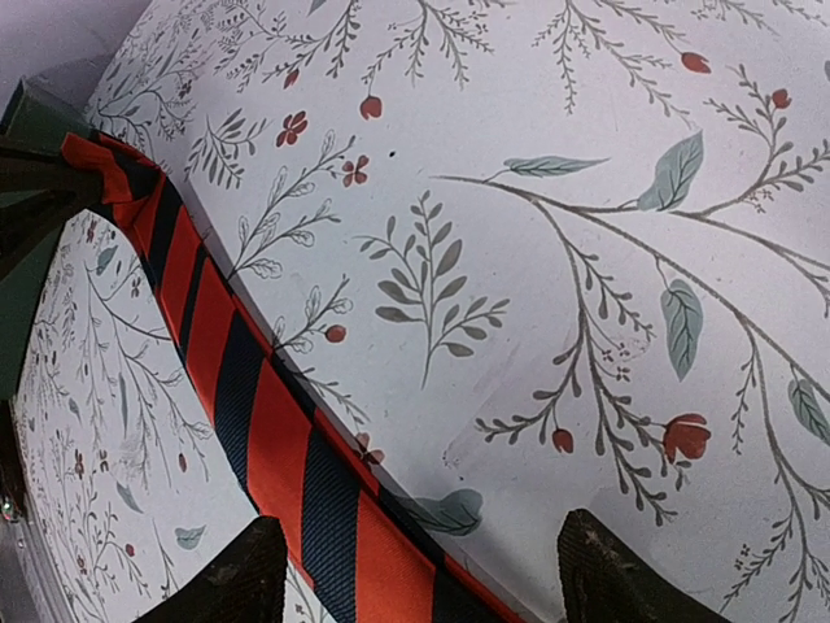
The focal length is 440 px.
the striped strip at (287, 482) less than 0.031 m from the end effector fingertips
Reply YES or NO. NO.
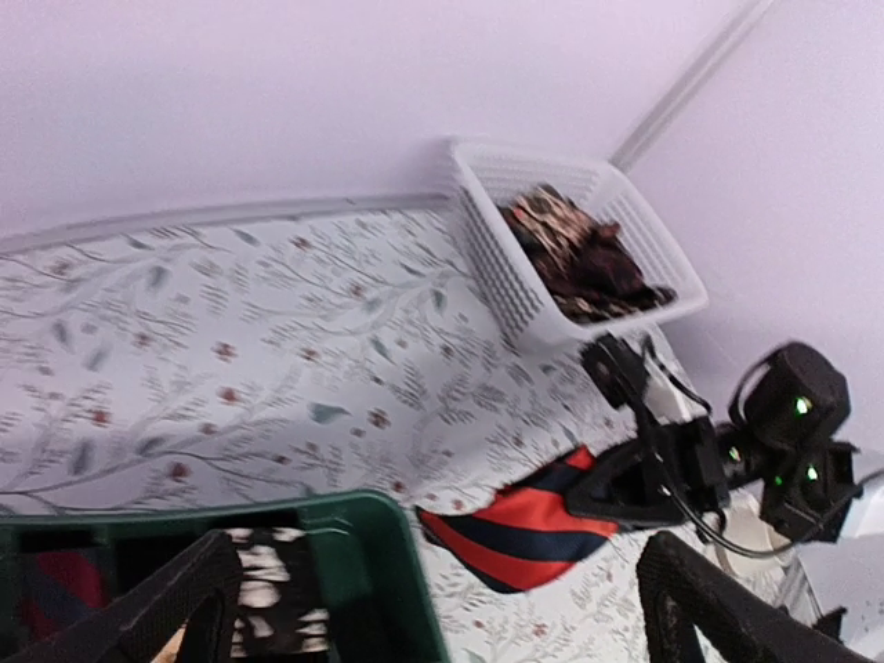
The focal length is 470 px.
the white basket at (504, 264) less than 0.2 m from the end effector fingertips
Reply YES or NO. NO.
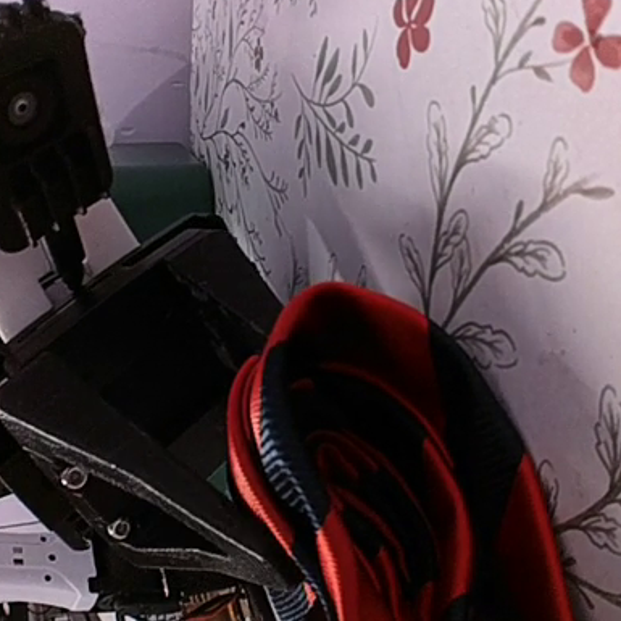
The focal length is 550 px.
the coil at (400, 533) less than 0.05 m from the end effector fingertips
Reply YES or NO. YES.
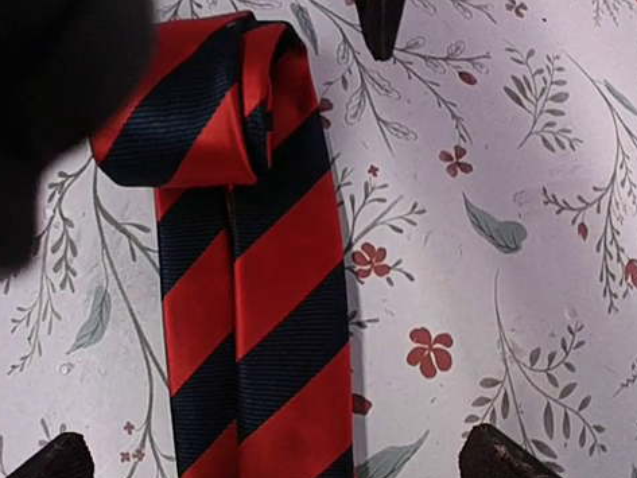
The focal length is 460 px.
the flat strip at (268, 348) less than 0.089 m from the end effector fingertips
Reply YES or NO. YES.
